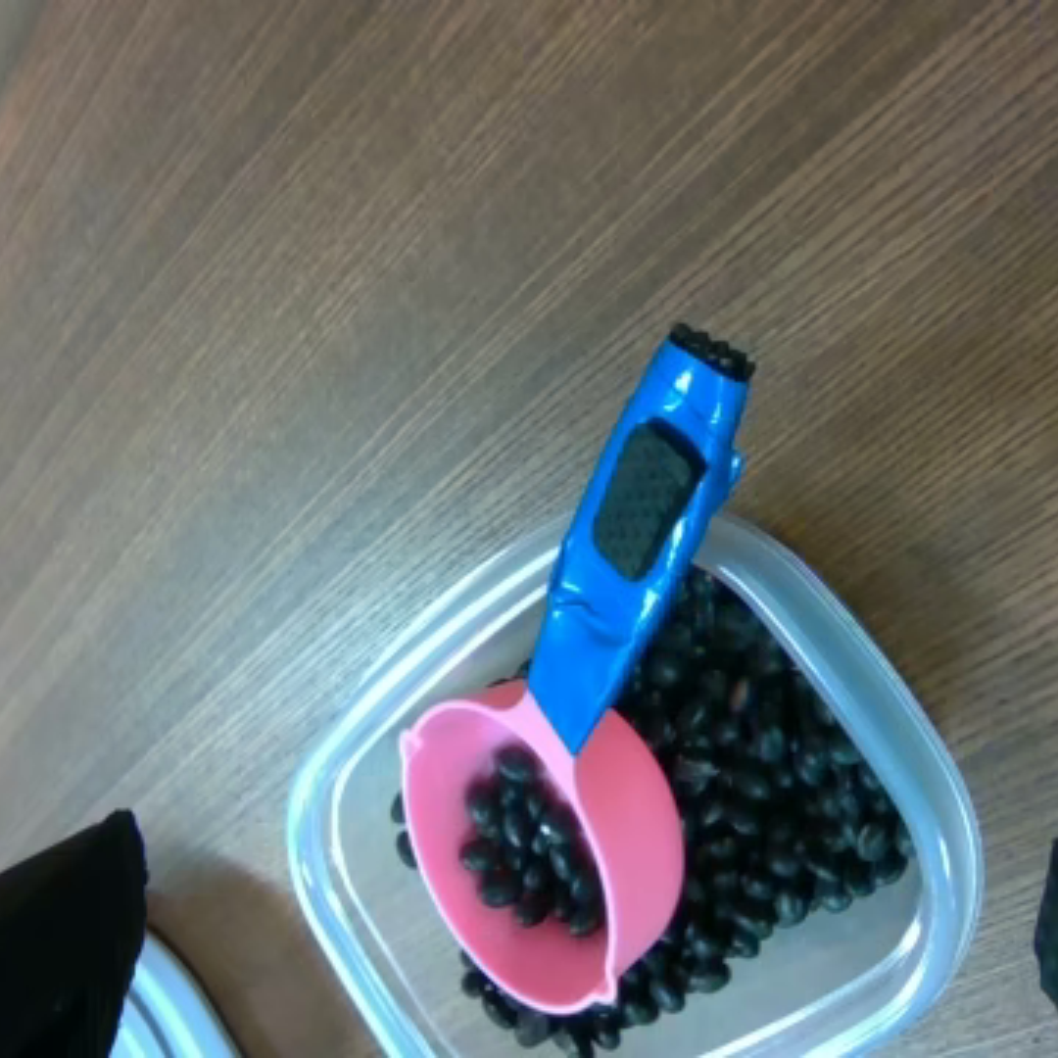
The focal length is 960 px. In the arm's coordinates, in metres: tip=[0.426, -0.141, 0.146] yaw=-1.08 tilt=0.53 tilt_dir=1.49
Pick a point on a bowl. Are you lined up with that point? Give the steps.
Bowl: pixel (803, 1012)
Going straight down, the gripper lands at: (819, 657)
Error right in the picture: about -0.003 m
Error up in the picture: about -0.077 m
Picture right, in the arm's axes = (cos(yaw), sin(yaw)) = (cos(-1.08), sin(-1.08)) = (0.471, -0.882)
Picture up, in the arm's axes = (-sin(yaw), cos(yaw)) = (0.882, 0.471)
Move = error right * picture right + error up * picture up = -0.003 * (0.471, -0.882) + (-0.077) * (0.882, 0.471) = (-0.069, -0.034) m
Target = tip + move = (0.426, -0.141) + (-0.069, -0.034) = (0.357, -0.175) m
Length of the move = sqrt((-0.069)^2 + (-0.034)^2) = 0.077 m
Lined up (within 0.02 m)? 0.077 >= 0.02, so no
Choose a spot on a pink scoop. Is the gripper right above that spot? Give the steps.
Pink scoop: pixel (553, 968)
Going straight down, the gripper lands at: (819, 657)
Error right in the picture: about -0.065 m
Error up in the picture: about -0.090 m
Picture right, in the arm's axes = (cos(yaw), sin(yaw)) = (cos(-1.08), sin(-1.08)) = (0.471, -0.882)
Picture up, in the arm's axes = (-sin(yaw), cos(yaw)) = (0.882, 0.471)
Move = error right * picture right + error up * picture up = -0.065 * (0.471, -0.882) + (-0.090) * (0.882, 0.471) = (-0.110, 0.015) m
Target = tip + move = (0.426, -0.141) + (-0.110, 0.015) = (0.316, -0.126) m
Length of the move = sqrt((-0.110)^2 + 0.015^2) = 0.111 m
Lined up (within 0.02 m)? 0.111 >= 0.02, so no
